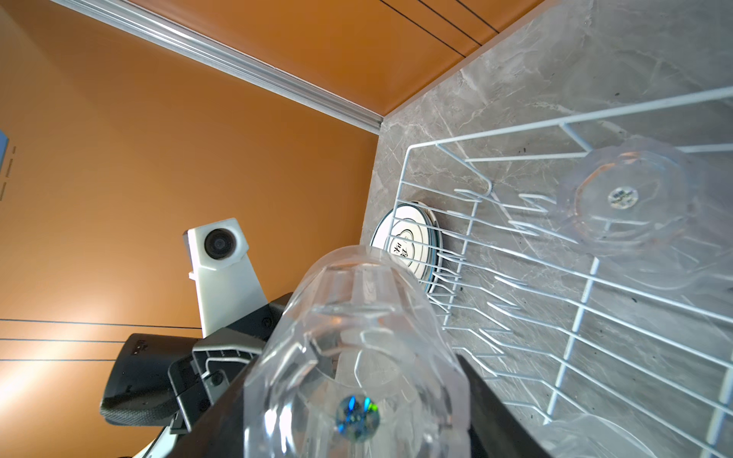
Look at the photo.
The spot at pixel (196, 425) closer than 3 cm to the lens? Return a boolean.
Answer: False
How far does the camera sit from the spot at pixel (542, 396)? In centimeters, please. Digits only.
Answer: 26.3
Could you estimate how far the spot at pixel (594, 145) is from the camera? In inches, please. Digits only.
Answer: 10.5
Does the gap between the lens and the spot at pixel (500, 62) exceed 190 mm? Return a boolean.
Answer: True
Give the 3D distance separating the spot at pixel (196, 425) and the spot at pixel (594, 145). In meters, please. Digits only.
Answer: 0.370
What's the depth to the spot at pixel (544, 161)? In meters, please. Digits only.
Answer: 0.308
